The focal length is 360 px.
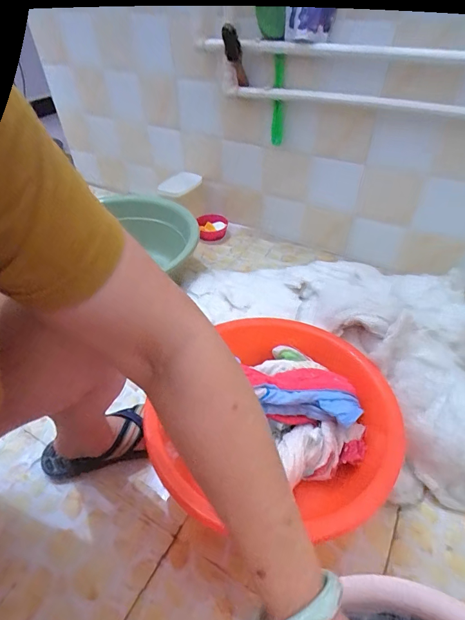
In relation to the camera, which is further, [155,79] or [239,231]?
[239,231]

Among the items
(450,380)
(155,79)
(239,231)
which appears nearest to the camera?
(450,380)

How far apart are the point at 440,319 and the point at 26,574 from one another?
2.896ft

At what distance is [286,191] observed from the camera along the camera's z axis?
1.114 m

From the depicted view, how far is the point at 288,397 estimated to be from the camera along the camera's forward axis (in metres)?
0.625

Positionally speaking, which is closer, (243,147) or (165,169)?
(243,147)

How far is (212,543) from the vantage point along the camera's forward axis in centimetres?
57.5

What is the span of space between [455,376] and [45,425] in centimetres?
75.2

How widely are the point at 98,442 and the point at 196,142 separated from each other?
877 millimetres

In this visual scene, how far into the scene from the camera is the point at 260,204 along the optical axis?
3.870ft

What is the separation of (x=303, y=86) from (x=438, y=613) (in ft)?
3.016

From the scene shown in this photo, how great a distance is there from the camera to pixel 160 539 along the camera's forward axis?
576 mm

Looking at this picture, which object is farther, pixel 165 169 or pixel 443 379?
pixel 165 169

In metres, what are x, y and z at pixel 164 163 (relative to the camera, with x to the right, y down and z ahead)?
(-0.234, -0.504, 1.238)

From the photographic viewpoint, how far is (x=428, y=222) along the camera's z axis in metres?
1.137

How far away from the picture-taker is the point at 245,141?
1051mm

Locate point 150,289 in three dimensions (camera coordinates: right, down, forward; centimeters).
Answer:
(-5.7, -1.4, 25.1)

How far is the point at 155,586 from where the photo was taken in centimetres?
53.3

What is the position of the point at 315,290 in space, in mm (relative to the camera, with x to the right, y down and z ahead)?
(183, -42, 788)

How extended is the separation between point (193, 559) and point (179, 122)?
1.076 metres

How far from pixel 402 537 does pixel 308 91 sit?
34.40 inches

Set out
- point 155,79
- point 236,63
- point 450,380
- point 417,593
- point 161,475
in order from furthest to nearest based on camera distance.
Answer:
1. point 155,79
2. point 236,63
3. point 450,380
4. point 161,475
5. point 417,593

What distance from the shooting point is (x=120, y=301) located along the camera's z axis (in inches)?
9.90
